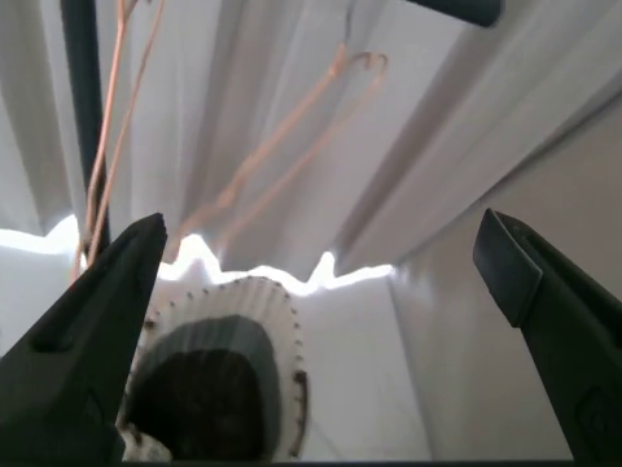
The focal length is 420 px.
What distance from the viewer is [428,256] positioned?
1.442m

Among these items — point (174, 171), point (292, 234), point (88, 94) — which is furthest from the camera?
point (292, 234)

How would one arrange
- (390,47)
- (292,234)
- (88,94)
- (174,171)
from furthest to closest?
(292,234) → (174,171) → (390,47) → (88,94)

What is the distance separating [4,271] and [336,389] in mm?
1009

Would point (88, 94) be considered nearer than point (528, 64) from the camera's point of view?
Yes

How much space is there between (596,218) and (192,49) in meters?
0.941

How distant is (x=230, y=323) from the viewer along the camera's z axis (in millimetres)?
964

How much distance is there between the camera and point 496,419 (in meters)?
1.125

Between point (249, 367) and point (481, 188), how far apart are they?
2.584ft

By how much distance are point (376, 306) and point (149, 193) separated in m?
0.871

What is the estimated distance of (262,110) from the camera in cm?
82.6

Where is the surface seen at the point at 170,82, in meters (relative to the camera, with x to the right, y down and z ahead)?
(-0.256, -0.274, 0.743)

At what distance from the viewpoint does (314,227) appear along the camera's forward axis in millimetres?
1190

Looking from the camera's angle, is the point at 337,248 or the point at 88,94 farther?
the point at 337,248

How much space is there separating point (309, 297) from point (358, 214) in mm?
370

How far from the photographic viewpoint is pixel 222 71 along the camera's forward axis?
73.6cm

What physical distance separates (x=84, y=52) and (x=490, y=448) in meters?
1.268

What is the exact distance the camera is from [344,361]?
1353 mm

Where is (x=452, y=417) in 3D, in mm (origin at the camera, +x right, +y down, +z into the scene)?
(418, 544, 1258)

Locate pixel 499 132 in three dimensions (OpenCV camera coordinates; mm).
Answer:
(427, -230, 972)

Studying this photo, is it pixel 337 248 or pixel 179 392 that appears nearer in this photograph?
pixel 179 392

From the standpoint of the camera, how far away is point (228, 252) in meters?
1.211

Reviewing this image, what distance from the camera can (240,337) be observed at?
1.011 meters
